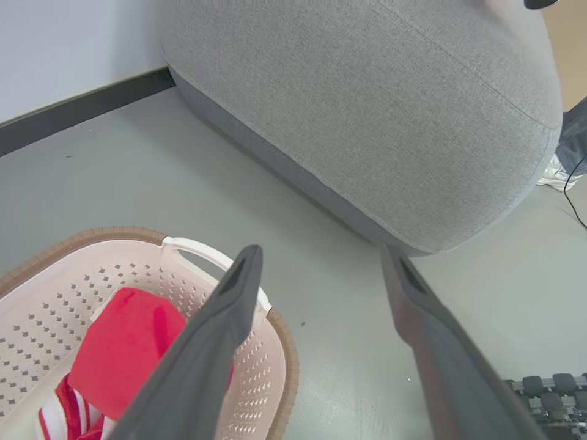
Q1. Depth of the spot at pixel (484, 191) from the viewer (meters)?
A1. 0.322 meters

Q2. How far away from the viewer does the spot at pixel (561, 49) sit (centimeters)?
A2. 122.0 centimeters

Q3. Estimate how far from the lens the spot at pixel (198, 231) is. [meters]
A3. 0.465 meters

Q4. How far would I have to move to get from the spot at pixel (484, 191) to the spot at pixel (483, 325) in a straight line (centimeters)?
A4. 34.1 centimeters

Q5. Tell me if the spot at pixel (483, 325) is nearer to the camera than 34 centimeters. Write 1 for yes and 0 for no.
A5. 0

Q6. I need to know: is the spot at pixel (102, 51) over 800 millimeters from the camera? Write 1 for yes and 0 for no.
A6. 0

